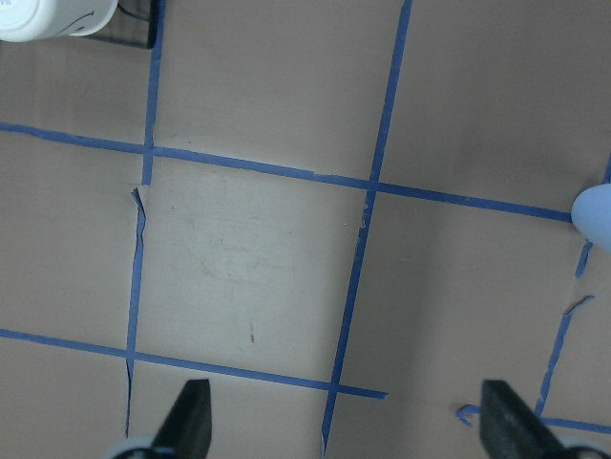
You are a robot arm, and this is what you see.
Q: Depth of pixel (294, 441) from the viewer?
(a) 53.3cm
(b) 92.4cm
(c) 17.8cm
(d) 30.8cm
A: a
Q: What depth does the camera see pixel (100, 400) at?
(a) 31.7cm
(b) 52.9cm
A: b
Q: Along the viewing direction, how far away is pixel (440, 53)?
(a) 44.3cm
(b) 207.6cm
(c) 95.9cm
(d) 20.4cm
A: a
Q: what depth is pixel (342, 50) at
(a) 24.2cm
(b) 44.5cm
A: b
